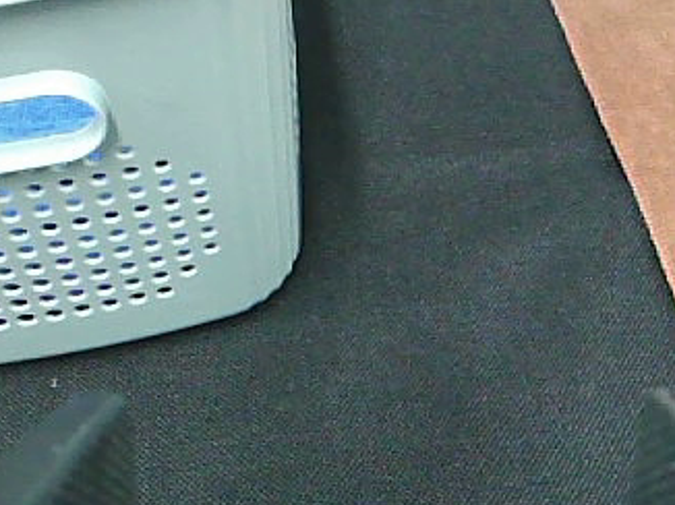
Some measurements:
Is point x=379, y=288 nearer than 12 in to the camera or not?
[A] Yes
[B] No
B
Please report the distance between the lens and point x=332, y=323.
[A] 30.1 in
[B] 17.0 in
B
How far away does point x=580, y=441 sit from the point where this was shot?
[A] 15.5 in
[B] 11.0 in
A
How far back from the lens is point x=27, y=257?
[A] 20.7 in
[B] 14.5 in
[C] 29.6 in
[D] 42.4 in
B
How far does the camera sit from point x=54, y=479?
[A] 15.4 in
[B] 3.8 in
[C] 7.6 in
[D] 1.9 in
B
